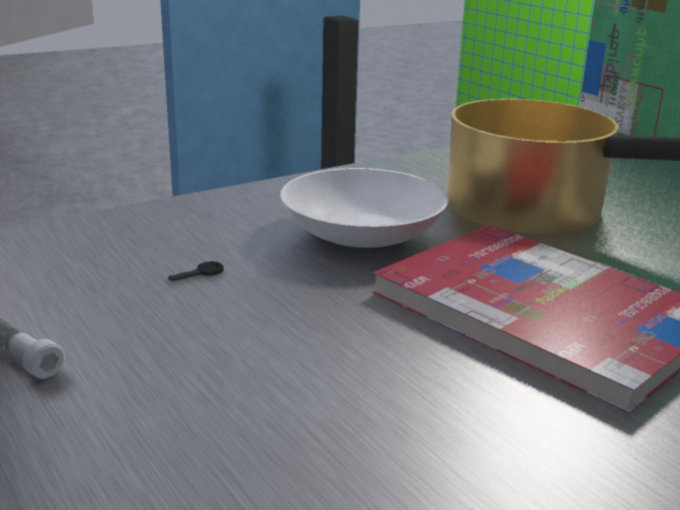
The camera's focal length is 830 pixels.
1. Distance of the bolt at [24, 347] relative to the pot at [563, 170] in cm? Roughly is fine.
50 cm.
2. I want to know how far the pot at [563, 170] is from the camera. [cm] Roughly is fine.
79 cm.
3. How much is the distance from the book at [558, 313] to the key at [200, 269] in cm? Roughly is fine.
30 cm.
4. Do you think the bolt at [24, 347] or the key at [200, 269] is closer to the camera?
The bolt.
